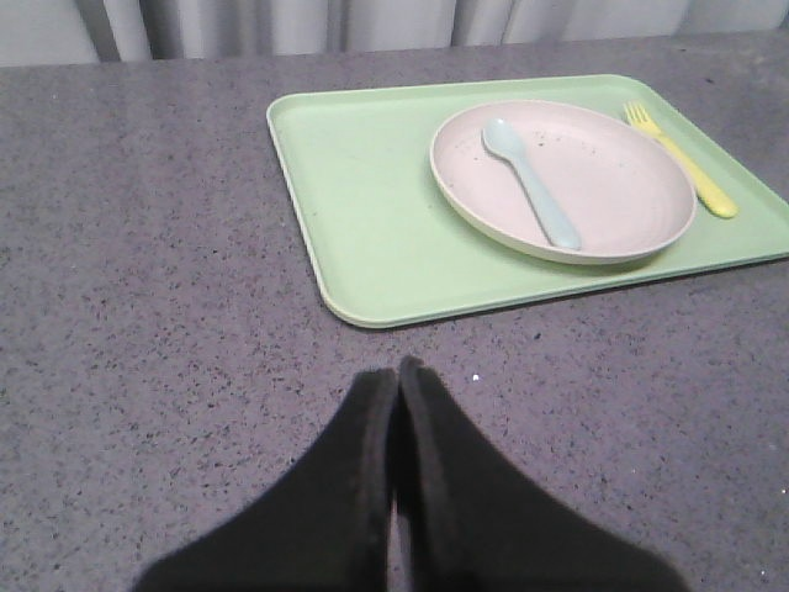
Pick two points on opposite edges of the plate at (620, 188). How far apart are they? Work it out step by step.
True size ≈ 19.4 cm
Edge pixels: (430, 148), (693, 218)
Size in the image = sqrt((693 - 430)^2 + (218 - 148)^2) = 272 px
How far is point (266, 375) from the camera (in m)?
0.33
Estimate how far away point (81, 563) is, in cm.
25.9
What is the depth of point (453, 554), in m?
0.06
